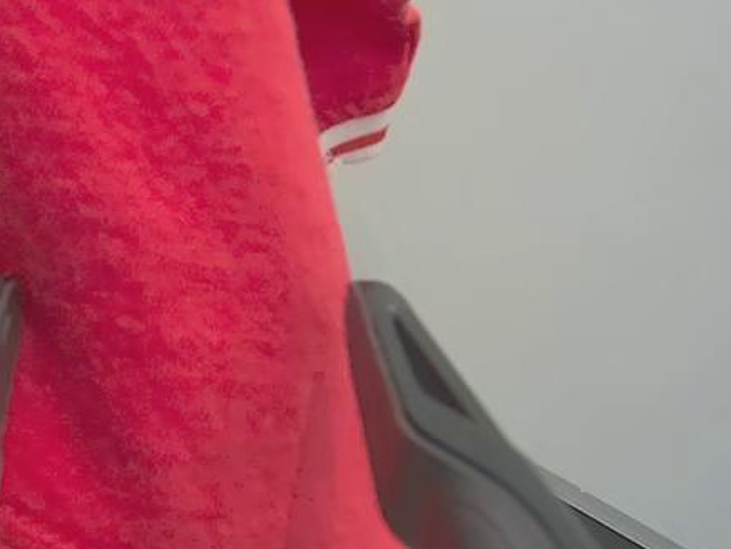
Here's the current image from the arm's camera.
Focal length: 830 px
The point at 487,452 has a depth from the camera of 8 centimetres.
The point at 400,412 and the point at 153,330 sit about 4 centimetres from each other.
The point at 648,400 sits 64 centimetres from the camera.
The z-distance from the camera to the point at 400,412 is 9 centimetres.
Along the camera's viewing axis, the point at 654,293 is 61 centimetres out.
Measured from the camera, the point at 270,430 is 12 centimetres away.
